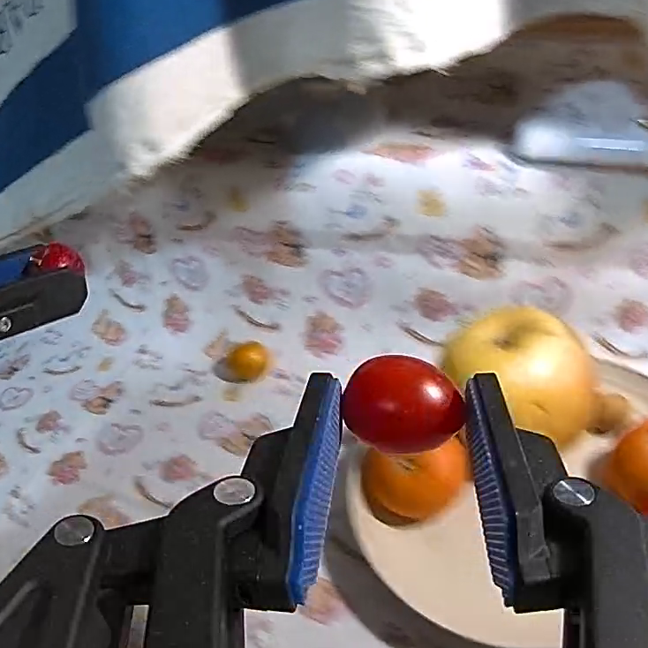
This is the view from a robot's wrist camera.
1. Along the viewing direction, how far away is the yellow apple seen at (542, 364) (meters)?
The camera sees the yellow apple seen at (542, 364) at a depth of 0.250 m.
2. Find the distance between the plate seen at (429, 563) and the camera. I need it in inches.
Seen from the camera, the plate seen at (429, 563) lies at a depth of 9.0 in.
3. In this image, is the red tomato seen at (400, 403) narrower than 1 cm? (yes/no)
no
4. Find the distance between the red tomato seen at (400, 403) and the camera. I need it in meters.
Along the camera's viewing axis, the red tomato seen at (400, 403) is 0.118 m out.
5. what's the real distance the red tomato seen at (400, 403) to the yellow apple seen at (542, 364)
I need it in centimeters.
Measured in 3D, the distance from the red tomato seen at (400, 403) to the yellow apple seen at (542, 364) is 15.0 cm.
